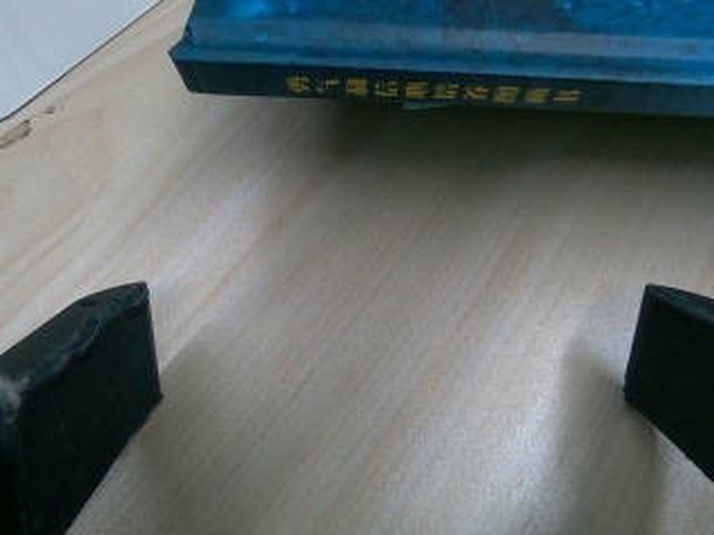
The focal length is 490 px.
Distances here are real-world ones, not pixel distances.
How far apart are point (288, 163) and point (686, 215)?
0.098 m

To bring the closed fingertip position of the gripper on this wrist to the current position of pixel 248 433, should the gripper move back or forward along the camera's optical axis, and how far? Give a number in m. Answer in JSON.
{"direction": "back", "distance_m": 0.020}

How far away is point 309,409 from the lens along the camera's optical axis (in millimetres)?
96

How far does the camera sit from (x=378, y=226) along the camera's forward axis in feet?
0.376

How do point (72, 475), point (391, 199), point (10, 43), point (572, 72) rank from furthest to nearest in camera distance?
point (10, 43), point (391, 199), point (572, 72), point (72, 475)

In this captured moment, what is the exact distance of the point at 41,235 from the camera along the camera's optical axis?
0.368ft

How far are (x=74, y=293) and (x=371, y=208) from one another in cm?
7.0

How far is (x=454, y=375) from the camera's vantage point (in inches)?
3.90

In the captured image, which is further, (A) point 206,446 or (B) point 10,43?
(B) point 10,43

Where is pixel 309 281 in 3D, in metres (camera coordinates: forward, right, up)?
(0.108, -0.011, -0.003)

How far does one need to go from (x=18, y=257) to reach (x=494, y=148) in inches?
4.65

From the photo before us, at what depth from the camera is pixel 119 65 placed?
0.450 ft

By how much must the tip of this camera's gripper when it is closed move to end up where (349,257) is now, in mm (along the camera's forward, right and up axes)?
(-3, -9, 10)

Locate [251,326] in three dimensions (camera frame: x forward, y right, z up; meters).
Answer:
(0.103, -0.023, -0.013)

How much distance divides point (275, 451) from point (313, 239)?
4.7cm

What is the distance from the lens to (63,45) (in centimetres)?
14.1

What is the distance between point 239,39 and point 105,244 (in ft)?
0.191

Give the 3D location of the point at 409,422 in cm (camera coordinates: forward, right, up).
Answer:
(9.5, 1.0, -3.0)

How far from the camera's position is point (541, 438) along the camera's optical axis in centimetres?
9.4

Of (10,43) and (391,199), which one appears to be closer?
(391,199)

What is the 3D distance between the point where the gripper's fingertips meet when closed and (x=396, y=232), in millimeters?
16

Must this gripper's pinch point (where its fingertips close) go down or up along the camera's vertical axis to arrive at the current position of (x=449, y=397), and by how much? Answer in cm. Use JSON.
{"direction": "down", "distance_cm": 1.9}

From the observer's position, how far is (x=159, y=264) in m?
0.109

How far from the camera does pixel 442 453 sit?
92 millimetres

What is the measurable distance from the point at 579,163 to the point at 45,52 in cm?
15.3

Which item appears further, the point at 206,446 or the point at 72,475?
the point at 206,446

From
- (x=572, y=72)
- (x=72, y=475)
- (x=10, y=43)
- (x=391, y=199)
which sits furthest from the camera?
(x=10, y=43)
